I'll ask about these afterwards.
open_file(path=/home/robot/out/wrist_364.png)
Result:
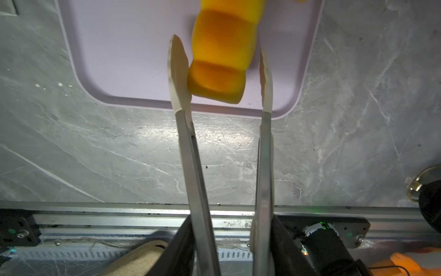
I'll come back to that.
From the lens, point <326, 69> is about 20.0 cm away.
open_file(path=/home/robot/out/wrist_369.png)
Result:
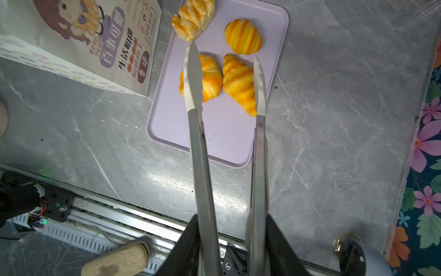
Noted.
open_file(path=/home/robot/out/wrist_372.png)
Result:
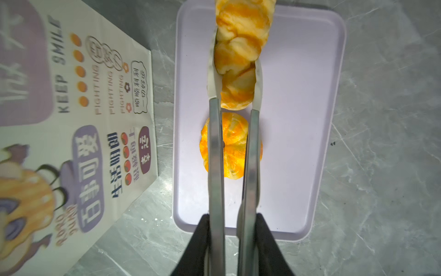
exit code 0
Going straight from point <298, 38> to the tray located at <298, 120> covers 12.6 cm.
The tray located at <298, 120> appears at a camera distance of 27.5 cm.
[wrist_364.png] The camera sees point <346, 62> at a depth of 19.9 cm.
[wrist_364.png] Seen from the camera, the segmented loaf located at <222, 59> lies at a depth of 11.9 cm.
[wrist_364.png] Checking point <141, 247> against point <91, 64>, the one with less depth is point <91, 64>.
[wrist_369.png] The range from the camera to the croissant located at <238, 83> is 33.8 cm.
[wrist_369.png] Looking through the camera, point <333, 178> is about 37.5 cm away.
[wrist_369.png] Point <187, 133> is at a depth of 39.0 cm.
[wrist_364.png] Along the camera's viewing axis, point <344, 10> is 17.7 cm out.
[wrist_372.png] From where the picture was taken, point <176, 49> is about 24.8 cm away.
